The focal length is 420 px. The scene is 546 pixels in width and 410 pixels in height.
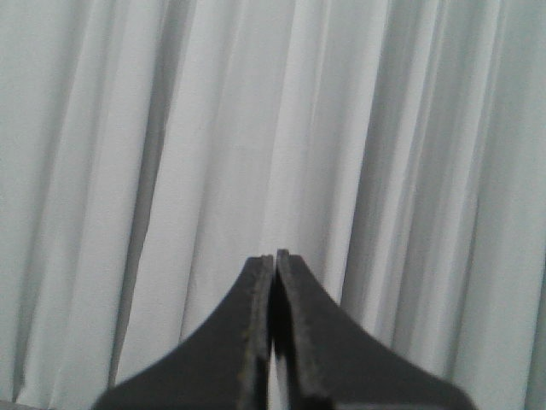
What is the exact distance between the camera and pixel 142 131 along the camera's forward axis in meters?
0.67

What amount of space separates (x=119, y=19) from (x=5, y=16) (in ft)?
0.59

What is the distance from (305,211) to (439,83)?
0.31 m

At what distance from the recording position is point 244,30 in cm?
71.3

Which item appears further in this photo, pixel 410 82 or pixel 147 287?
pixel 410 82

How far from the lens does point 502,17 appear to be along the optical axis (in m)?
0.72

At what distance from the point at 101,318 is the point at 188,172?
0.26 metres

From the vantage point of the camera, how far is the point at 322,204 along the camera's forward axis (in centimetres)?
70.7

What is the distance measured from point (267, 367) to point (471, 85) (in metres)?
0.73

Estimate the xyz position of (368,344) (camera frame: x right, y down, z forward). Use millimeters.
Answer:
(16, 27, 73)

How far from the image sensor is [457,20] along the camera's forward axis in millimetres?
723

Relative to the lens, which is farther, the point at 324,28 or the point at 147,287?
the point at 324,28

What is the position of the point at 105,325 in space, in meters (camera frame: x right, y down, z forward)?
(-0.255, 0.211, 0.640)

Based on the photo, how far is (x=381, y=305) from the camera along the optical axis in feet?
2.24

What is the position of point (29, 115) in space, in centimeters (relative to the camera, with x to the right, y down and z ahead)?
(-38.5, -11.1, 66.5)

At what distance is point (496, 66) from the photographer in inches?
28.33

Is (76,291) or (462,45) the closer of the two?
(76,291)

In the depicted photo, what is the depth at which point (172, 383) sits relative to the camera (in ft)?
0.19

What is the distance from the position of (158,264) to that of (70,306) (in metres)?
0.15

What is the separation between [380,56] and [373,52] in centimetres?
5.1

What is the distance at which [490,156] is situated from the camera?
72.9 centimetres
